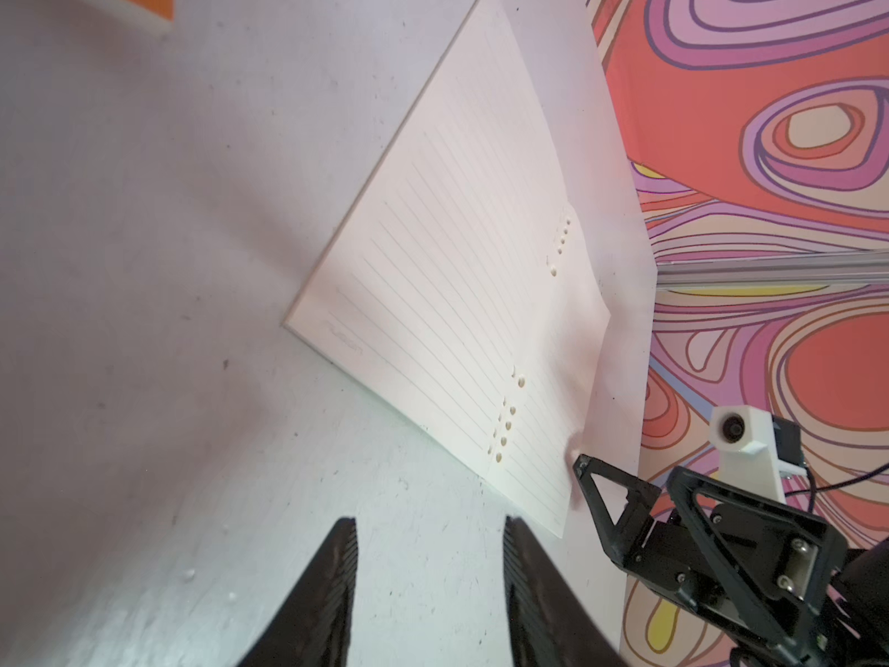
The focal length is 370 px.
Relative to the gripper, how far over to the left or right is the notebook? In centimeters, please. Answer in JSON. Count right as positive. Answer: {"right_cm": 1.0}
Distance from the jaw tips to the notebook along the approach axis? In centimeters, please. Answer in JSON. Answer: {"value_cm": 10.1}
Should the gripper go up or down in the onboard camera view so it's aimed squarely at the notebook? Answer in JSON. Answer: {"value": "up"}
